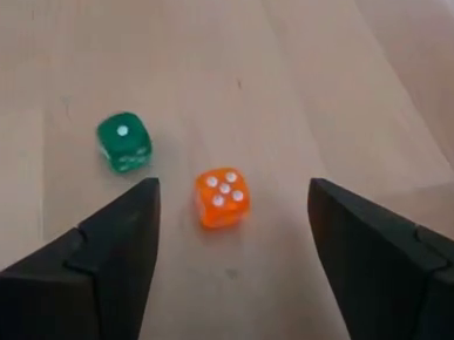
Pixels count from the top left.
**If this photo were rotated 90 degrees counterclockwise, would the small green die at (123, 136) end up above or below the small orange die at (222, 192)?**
below

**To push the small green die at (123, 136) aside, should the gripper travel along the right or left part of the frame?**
left

